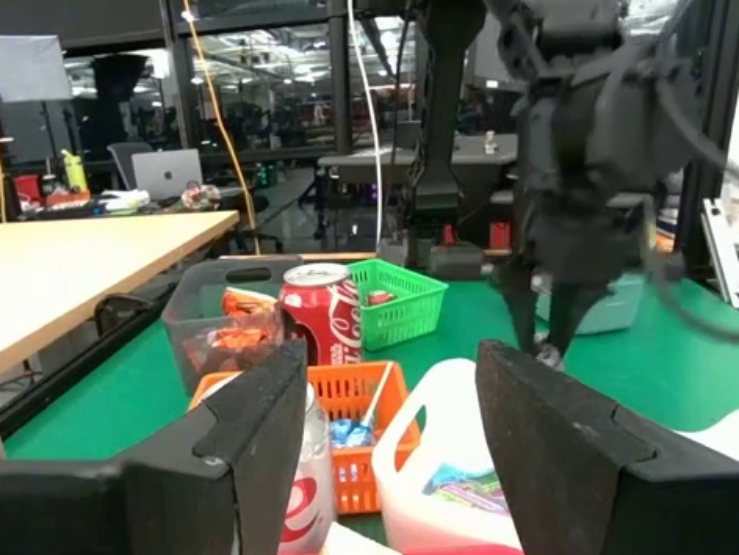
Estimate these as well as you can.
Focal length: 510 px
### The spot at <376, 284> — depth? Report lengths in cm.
67.3 cm.

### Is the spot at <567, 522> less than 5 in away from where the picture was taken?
Yes.

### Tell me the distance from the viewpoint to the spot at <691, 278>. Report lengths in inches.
28.4 in.

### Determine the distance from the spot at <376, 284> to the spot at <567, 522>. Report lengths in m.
0.602 m.

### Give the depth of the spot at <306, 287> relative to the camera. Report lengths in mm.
385 mm.

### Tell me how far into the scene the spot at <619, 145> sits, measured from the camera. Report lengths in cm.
30.3 cm.

